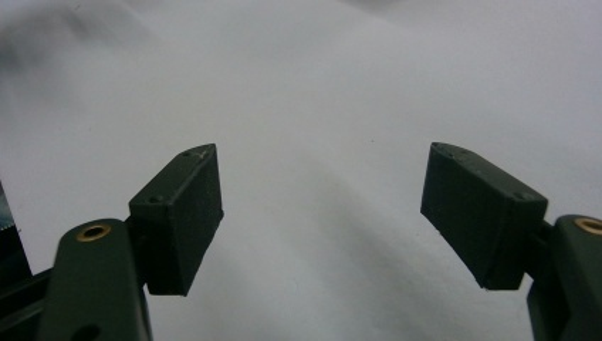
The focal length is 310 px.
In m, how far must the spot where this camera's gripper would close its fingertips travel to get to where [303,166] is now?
0.066

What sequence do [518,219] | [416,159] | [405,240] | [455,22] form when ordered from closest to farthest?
1. [518,219]
2. [405,240]
3. [416,159]
4. [455,22]

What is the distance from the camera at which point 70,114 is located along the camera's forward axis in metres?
0.249

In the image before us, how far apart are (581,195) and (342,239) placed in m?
0.109

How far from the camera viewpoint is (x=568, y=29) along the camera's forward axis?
0.195 meters

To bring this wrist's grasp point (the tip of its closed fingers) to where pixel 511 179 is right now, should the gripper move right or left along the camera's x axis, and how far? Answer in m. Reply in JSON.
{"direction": "right", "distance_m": 0.045}

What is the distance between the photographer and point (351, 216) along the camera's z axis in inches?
6.11

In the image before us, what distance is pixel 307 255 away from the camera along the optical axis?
5.87 inches

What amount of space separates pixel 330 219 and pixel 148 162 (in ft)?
0.419

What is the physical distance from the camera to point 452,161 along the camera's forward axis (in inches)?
3.53

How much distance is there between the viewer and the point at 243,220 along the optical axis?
16.6 centimetres

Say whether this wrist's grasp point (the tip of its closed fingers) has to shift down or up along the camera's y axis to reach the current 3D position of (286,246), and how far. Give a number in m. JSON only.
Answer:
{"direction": "down", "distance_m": 0.031}

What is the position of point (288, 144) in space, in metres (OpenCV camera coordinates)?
(-0.007, -0.016, 0.188)

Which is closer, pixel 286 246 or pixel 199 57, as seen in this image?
pixel 286 246

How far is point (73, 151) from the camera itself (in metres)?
0.225

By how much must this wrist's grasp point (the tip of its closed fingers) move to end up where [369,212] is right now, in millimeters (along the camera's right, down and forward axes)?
(26, 15, 42)

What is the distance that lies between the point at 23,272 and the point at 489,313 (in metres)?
0.244

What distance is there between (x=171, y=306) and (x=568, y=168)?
0.663 ft

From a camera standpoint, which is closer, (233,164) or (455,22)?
(233,164)

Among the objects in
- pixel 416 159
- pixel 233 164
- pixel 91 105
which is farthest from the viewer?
pixel 91 105

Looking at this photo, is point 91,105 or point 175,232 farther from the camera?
point 91,105

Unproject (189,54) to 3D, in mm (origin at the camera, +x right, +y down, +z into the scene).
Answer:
(-94, -98, 261)

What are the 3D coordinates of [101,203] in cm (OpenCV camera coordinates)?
(-12.5, 2.1, 19.3)

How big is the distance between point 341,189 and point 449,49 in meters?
0.127

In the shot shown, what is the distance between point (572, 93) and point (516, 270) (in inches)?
5.95

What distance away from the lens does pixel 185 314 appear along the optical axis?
145 mm

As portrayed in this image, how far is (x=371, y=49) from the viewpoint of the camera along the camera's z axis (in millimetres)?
220
